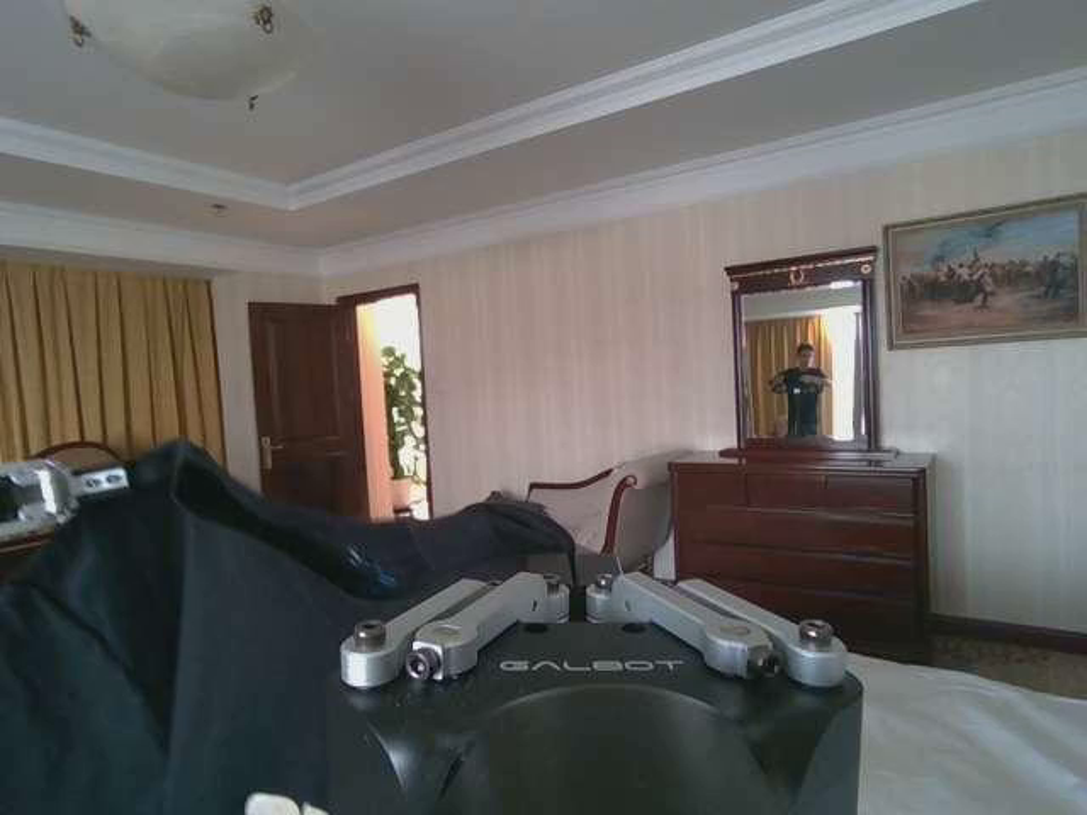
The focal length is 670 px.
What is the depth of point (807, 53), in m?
2.392
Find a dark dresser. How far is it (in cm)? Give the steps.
Pixel: (805, 545)
Endpoints: (674, 530), (927, 559)
Apparent size = √((927 - 674)² + (559 - 530)²) = 255 px
True size ≈ 110.4 cm
Distance = focal length × true size / apparent size = 670 × 110.4 / 255 = 290.1 cm
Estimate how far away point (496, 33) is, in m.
2.357
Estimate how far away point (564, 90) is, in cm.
289.2
